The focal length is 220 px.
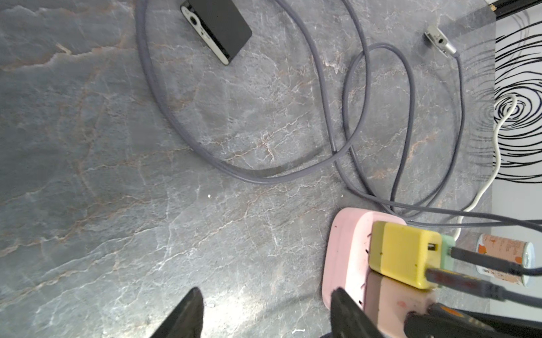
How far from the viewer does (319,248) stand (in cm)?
21.1

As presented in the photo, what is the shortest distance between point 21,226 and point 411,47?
15.87 inches

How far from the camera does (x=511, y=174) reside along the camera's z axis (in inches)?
19.86

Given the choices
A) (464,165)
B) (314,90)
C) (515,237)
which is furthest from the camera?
(515,237)

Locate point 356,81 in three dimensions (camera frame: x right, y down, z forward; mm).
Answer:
(91, -87, 239)

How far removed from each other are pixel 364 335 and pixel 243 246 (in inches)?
4.45

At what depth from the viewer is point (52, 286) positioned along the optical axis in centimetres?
11.1

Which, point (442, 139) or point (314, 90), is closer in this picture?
point (314, 90)

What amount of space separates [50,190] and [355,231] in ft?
0.69

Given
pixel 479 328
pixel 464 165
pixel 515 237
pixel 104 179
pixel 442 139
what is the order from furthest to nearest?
pixel 515 237, pixel 464 165, pixel 442 139, pixel 479 328, pixel 104 179

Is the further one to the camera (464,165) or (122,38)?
(464,165)

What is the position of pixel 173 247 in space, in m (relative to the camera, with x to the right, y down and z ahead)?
(-0.063, 0.047, 0.142)

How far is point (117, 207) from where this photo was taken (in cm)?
12.6

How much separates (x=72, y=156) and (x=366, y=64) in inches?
9.97

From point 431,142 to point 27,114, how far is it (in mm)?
420

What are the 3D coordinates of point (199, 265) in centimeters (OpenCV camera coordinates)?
(-4.9, 6.2, 15.1)

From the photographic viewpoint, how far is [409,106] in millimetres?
297

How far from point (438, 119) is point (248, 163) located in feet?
1.08

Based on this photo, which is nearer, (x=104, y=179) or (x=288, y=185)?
(x=104, y=179)

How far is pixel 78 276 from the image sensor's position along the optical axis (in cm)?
11.7

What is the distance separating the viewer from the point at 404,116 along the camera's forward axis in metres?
0.29

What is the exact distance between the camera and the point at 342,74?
227 mm

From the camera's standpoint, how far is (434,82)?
336 millimetres
